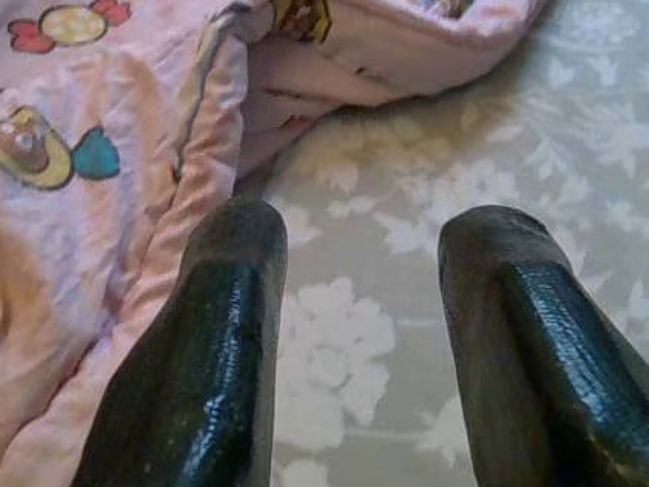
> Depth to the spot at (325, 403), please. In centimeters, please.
34.7 cm.
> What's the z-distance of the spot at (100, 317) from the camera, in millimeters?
345 mm.
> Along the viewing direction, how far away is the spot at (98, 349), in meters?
0.337 m.
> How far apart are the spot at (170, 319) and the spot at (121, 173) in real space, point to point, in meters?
0.337 m.
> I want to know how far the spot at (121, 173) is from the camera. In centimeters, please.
38.3 cm.
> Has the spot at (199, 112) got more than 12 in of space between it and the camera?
Yes.
